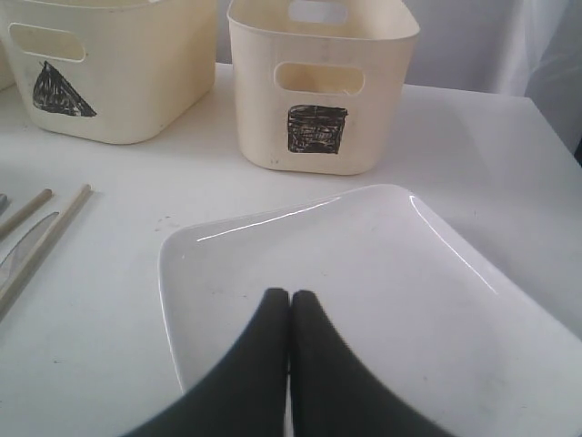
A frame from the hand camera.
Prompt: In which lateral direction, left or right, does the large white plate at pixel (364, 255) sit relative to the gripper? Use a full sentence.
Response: The large white plate at pixel (364, 255) lies to the gripper's right.

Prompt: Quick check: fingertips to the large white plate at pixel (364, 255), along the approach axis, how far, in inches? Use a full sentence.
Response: Counting only the direction the gripper points, the large white plate at pixel (364, 255) is ahead of the jaw tips by 9.1 in.

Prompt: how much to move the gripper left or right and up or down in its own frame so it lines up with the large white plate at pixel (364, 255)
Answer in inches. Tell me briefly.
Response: Go 2.6 in right and 4.0 in down.

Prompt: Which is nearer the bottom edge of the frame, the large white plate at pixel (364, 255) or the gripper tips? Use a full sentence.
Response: The gripper tips are closer to the bottom edge than the large white plate at pixel (364, 255).

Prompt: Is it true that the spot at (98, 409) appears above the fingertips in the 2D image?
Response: No.

